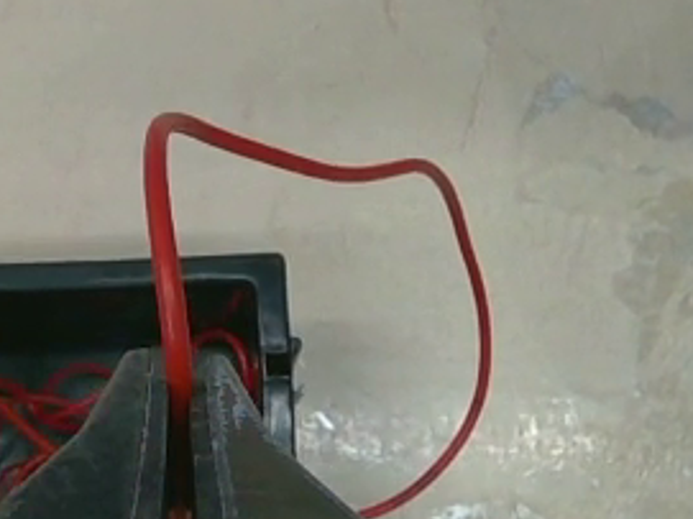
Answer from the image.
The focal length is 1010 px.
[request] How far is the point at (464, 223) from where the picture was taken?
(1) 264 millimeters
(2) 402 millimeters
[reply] (2) 402 millimeters
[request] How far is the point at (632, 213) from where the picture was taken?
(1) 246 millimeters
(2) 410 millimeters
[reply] (2) 410 millimeters
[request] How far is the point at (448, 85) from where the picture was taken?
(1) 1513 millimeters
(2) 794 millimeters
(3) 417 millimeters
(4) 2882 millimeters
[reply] (3) 417 millimeters
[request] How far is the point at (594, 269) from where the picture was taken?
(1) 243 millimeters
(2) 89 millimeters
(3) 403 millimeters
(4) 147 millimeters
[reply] (3) 403 millimeters
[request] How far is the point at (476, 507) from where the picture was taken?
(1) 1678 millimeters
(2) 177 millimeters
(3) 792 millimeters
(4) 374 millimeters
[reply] (4) 374 millimeters
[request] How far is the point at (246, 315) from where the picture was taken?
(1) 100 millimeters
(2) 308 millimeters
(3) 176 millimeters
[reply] (2) 308 millimeters
